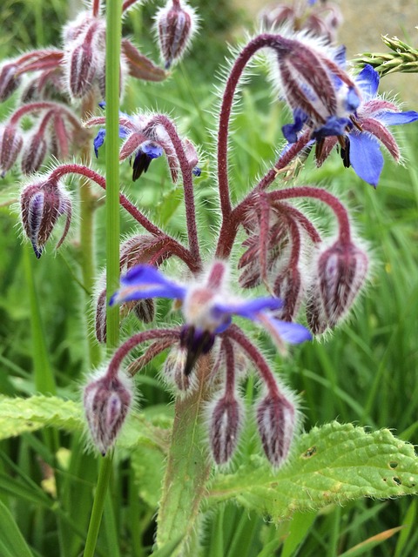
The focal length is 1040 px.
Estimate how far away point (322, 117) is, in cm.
13.6
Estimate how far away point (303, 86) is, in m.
0.14
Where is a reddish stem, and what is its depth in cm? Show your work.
Pixel: (129, 208)
Opposite edges: (61, 164), (198, 265)
Size in pixels = √((198 − 61)² + (265 − 164)²) = 170 px
Actual size ≈ 2.5 cm
Depth = focal length × actual size ÷ size in pixels = 1040 × 2.5 ÷ 170 = 15.3 cm
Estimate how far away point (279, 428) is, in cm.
13.8
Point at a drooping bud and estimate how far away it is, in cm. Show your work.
Pixel: (315, 88)
Opposite edges: (292, 39), (337, 134)
Size in pixels = √((337 − 292)² + (134 − 39)²) = 105 px
Actual size ≈ 1.4 cm
Depth = focal length × actual size ÷ size in pixels = 1040 × 1.4 ÷ 105 = 13.9 cm
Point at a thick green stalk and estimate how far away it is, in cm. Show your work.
Pixel: (90, 241)
Opposite edges: (87, 97), (92, 366)
Size in pixels = √((92 − 87)² + (366 − 97)²) = 269 px
Actual size ≈ 5.5 cm
Depth = focal length × actual size ÷ size in pixels = 1040 × 5.5 ÷ 269 = 21.3 cm
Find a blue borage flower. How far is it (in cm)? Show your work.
Pixel: (207, 308)
Opposite edges: (122, 284), (310, 336)
Size in pixels = √((310 − 122)² + (336 − 284)²) = 195 px
Actual size ≈ 2.3 cm
Depth = focal length × actual size ÷ size in pixels = 1040 × 2.3 ÷ 195 = 12.3 cm
